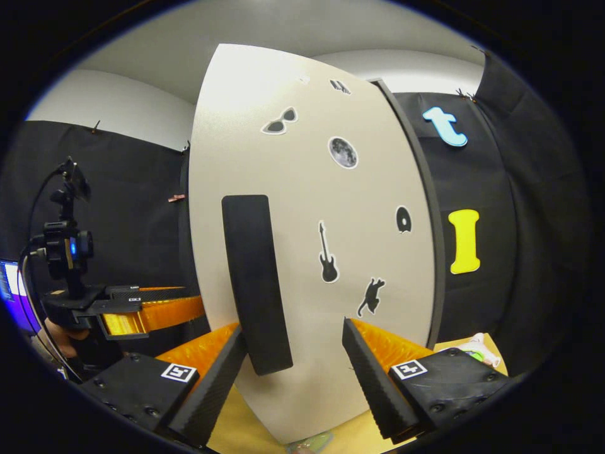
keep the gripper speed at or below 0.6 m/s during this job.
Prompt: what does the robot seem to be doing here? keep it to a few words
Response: reaching for a panel's handle

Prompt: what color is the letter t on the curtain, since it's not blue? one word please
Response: blue

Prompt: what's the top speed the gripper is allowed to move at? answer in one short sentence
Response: the gripper can move at up to 0.6 m/s.

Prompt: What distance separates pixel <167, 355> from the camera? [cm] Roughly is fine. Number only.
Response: 7

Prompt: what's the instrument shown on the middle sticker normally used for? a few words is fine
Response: playing music

